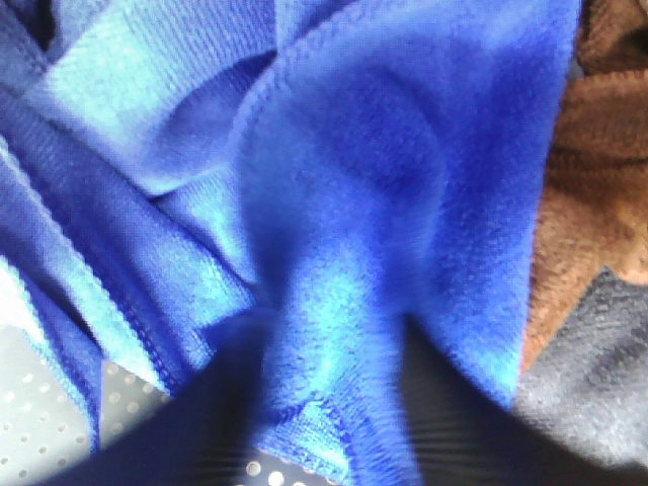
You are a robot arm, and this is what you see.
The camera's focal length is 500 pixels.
Prompt: Depth to the spot at pixel (141, 314), please. Use inches. Number only.
Response: 5.9

Prompt: how far away is the spot at pixel (113, 304) from the camera in this shot
Use inches. Number only.
Response: 5.7

Prompt: Is the spot at pixel (402, 428) or is the spot at pixel (620, 216) the farther one from the camera?
Response: spot at pixel (620, 216)

Prompt: For this image, determine the depth of the spot at pixel (230, 451). Use inches. Number only.
Response: 2.8

Prompt: Give the depth of the spot at pixel (325, 287) relative to the camera. Use inches. Number only.
Response: 5.1

Prompt: What's the length of the vector from the spot at pixel (325, 287) to the spot at pixel (113, 304)? Use inches. Number only.
Response: 2.5

Prompt: Is the gap between the camera and the spot at pixel (196, 355) smaller than 3 in? Answer yes or no.
Response: no

